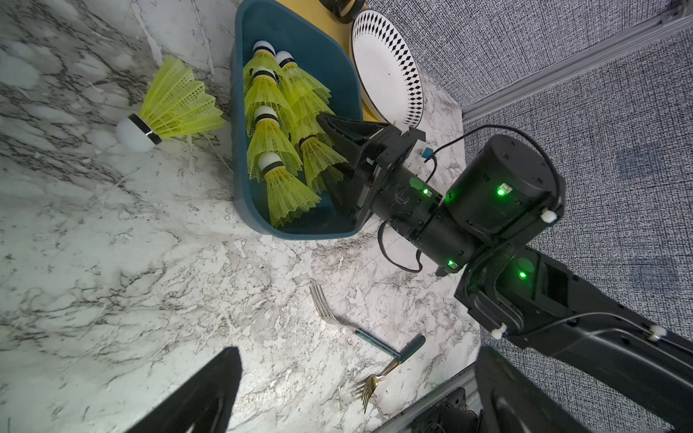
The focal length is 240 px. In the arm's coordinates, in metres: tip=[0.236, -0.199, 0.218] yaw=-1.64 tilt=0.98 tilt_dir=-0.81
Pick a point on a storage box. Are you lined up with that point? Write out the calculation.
Storage box: pixel (292, 40)
Spot straight below the gripper: (206, 305)
Offset right in the picture ≈ 0.057 m
Offset up in the picture ≈ 0.298 m
Picture right, in the arm's axes = (cos(yaw), sin(yaw)) = (cos(-1.64), sin(-1.64)) = (-0.069, -0.998)
Picture up, in the arm's axes = (-sin(yaw), cos(yaw)) = (0.998, -0.069)
Move = offset right · picture right + offset up · picture up = 0.057 · (-0.069, -0.998) + 0.298 · (0.998, -0.069) = (0.293, -0.077) m
Target = tip + move = (0.236, -0.199) + (0.293, -0.077) = (0.529, -0.276) m
Distance to move = √(0.293² + (-0.077)²) = 0.303 m
Lined up (within 0.02 m)? 0.303 ≥ 0.02, so no
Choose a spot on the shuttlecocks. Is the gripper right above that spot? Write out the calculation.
Shuttlecocks: pixel (273, 123)
Spot straight below the gripper: (206, 305)
Offset right in the picture ≈ 0.037 m
Offset up in the picture ≈ 0.181 m
Picture right, in the arm's axes = (cos(yaw), sin(yaw)) = (cos(-1.64), sin(-1.64)) = (-0.069, -0.998)
Picture up, in the arm's axes = (-sin(yaw), cos(yaw)) = (0.998, -0.069)
Move = offset right · picture right + offset up · picture up = 0.037 · (-0.069, -0.998) + 0.181 · (0.998, -0.069) = (0.178, -0.049) m
Target = tip + move = (0.236, -0.199) + (0.178, -0.049) = (0.414, -0.248) m
Distance to move = √(0.178² + (-0.049)²) = 0.185 m
Lined up (within 0.02 m)? 0.185 ≥ 0.02, so no
